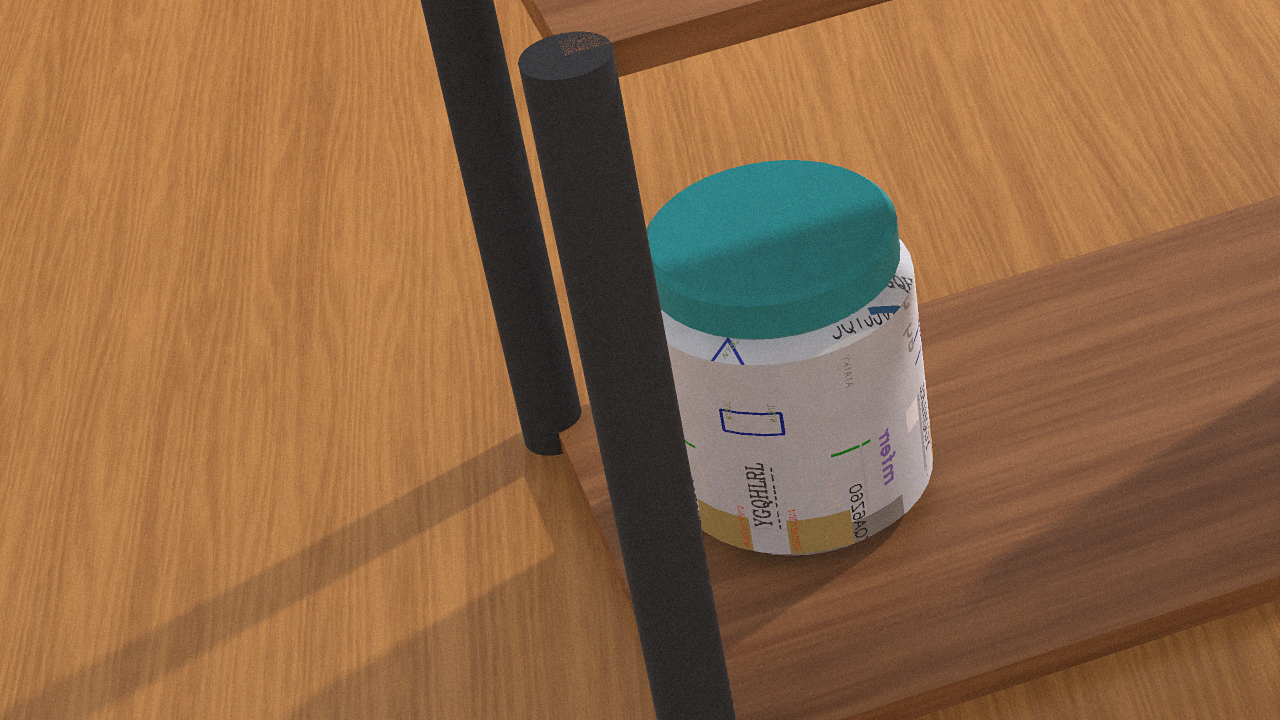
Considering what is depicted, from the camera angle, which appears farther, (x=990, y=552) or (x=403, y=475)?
(x=403, y=475)

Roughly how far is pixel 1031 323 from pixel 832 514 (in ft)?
0.43

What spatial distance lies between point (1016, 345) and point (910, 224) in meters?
0.10

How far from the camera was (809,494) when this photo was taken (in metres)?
0.68

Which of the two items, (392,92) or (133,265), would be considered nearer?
(133,265)

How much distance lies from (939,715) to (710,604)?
0.301 ft

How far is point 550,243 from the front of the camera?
2.869 ft

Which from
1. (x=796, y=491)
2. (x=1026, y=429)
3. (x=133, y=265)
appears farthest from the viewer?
(x=133, y=265)

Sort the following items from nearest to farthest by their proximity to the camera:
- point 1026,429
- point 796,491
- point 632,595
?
point 632,595 < point 796,491 < point 1026,429

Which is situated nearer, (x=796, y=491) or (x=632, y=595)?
(x=632, y=595)

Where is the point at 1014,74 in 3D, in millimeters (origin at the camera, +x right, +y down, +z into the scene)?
(149, -113, 921)

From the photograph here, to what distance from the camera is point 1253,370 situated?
73.5 cm

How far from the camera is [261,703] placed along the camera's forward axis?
2.282 feet

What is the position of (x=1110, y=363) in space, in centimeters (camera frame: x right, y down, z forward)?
(15.2, 0.1, 74.9)

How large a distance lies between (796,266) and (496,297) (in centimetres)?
12.5

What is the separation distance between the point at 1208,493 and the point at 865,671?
0.12 m

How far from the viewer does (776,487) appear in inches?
26.59

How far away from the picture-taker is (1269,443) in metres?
0.71

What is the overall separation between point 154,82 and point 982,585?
511mm

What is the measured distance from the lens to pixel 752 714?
648 millimetres

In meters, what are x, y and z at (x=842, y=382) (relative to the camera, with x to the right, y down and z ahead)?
(0.057, 0.006, 0.656)

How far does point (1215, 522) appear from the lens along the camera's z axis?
26.83 inches

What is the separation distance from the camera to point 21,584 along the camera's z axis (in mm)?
759
